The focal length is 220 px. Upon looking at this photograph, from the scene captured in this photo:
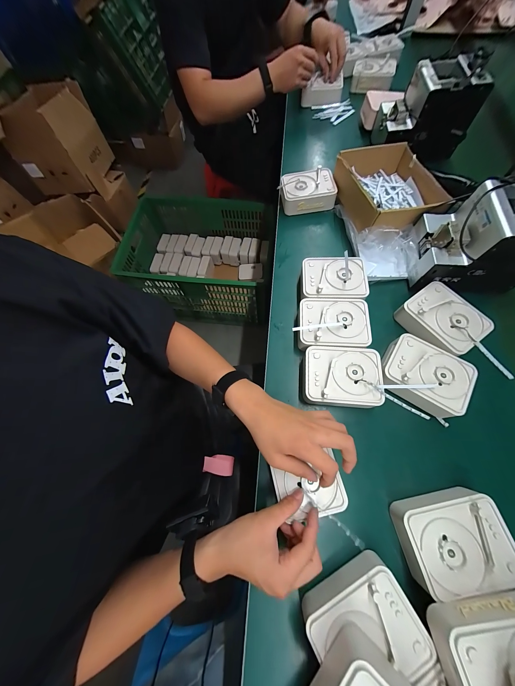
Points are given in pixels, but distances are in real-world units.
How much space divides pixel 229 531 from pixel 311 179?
72.1 cm

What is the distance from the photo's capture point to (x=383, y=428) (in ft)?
1.254

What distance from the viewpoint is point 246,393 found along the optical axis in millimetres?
324

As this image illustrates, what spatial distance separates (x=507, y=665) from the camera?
0.711 feet

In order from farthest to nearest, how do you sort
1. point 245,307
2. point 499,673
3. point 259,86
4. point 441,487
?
point 245,307
point 259,86
point 441,487
point 499,673

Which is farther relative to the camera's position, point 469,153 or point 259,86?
point 469,153

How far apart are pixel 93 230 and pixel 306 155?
1145mm

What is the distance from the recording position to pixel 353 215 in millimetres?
512

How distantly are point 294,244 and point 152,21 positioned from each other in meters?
1.943

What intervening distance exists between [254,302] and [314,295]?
2.025 ft

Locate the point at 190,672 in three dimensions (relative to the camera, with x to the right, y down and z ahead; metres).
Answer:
(-0.126, 0.620, 0.418)

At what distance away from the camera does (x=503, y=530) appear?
28.8 centimetres

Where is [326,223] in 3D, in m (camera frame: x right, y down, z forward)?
(0.172, -0.299, 0.559)

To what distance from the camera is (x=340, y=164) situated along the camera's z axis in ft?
1.703

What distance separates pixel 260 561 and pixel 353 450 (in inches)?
6.52

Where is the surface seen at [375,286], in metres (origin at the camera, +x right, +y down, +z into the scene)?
(0.255, -0.122, 0.481)

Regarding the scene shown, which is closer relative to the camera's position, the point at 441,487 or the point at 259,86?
the point at 441,487

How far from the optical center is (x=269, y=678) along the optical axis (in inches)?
11.34

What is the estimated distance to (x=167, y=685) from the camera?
1.366ft

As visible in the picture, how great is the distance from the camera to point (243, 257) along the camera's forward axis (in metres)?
1.210

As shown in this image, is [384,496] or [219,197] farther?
[219,197]

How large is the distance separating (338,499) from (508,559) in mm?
209

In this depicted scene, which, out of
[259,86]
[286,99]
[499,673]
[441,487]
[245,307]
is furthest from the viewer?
[245,307]
